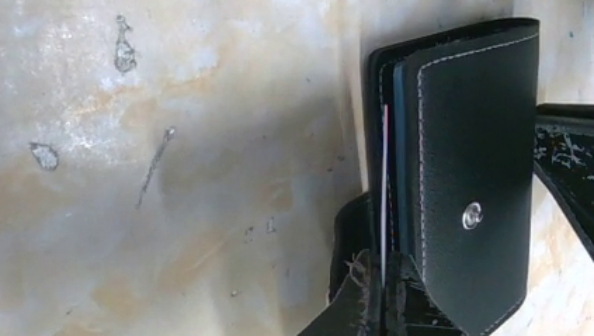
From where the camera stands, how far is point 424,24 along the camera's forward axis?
0.183 meters

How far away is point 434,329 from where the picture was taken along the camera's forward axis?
0.093 metres

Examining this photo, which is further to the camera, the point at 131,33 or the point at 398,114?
the point at 398,114

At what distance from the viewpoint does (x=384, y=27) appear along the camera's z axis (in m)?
0.171

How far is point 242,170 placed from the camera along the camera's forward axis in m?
0.149

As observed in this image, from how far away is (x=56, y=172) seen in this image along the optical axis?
0.121 m

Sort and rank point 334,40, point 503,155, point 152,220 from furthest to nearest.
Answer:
point 503,155 > point 334,40 > point 152,220

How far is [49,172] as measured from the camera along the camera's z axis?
0.120 metres

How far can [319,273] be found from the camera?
174mm

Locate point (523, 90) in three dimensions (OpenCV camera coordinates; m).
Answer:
(0.074, -0.025, 0.190)

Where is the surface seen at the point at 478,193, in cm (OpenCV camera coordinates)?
(5.6, 0.8, 18.3)

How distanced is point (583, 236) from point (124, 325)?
0.503 feet

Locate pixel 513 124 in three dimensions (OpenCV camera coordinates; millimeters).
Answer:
(70, -14, 190)

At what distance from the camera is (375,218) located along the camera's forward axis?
16.7cm

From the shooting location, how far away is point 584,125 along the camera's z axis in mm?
198

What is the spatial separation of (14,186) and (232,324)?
0.209 feet

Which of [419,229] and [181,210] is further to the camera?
[419,229]

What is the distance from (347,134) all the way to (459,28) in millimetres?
56

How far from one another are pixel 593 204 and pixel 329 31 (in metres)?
0.116

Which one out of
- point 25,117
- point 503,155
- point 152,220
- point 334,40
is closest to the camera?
point 25,117

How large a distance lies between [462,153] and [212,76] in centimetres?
7.7

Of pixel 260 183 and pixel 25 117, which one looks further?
pixel 260 183

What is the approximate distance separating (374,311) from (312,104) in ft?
0.229
